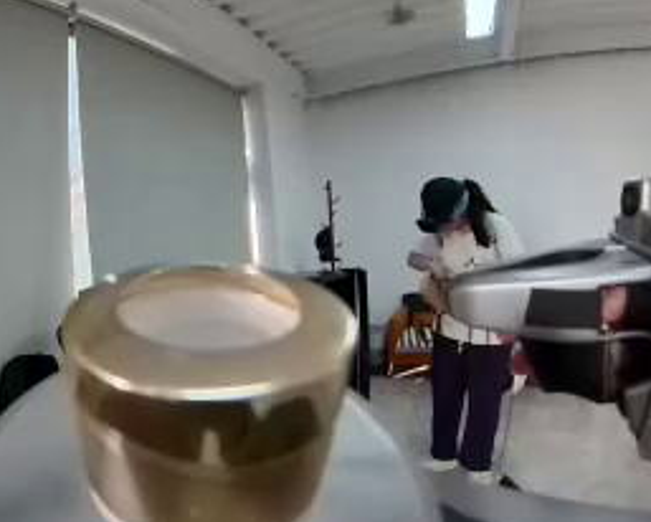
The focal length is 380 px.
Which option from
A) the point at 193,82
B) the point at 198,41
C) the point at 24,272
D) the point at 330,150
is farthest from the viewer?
the point at 330,150

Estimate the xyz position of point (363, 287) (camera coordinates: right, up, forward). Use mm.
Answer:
(220, -152, 2282)

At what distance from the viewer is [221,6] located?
8.286ft

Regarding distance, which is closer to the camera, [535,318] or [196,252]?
[535,318]

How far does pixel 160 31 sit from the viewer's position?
213.9 centimetres

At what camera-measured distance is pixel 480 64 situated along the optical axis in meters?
3.701

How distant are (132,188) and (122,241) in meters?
0.340

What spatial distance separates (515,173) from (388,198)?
1.261m

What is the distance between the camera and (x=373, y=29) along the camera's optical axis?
3.274m

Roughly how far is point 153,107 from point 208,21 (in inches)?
33.28

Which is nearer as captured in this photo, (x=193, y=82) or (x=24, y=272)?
(x=24, y=272)

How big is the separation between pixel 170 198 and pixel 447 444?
2195 mm

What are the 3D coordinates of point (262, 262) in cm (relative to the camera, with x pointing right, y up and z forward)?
(-55.8, -1.0, 343.2)

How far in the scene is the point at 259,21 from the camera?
112.55 inches

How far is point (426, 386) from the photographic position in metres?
3.387

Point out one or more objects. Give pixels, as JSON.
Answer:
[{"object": "gold cap", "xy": [208, 406]}]

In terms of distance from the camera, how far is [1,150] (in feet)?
4.108

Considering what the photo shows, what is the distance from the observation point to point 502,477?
1866 millimetres
